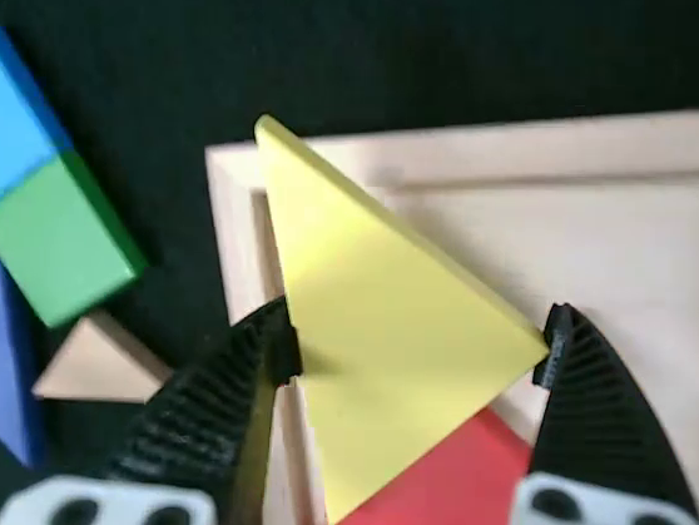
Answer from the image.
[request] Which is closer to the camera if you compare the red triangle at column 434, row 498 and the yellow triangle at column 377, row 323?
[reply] That would be the yellow triangle.
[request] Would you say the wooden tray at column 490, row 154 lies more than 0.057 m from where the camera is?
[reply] Yes.
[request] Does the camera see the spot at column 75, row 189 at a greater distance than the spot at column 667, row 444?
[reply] Yes.
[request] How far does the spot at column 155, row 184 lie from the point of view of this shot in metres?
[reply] Approximately 0.151 m.
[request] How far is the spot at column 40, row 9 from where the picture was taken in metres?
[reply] The camera is 0.144 m from the spot at column 40, row 9.
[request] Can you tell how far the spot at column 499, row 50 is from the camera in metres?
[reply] 0.120 m or so.
